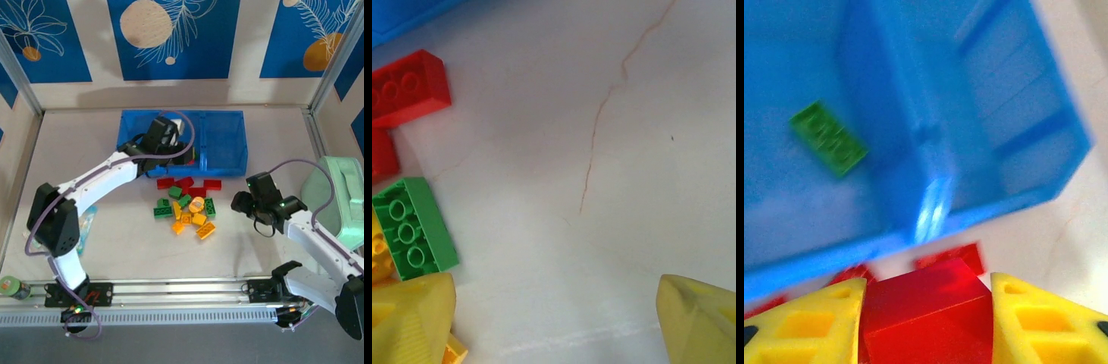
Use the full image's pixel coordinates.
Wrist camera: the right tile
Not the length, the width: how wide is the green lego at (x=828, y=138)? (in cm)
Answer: Best guess: 3.2 centimeters.
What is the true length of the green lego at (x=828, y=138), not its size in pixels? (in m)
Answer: Looks like 0.063 meters.
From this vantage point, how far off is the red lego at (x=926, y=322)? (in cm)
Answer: Close to 7.6 centimeters.
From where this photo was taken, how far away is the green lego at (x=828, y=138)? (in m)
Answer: Its depth is about 0.258 meters.
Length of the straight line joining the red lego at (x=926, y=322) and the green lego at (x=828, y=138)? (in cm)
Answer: I get 21.3 centimeters.
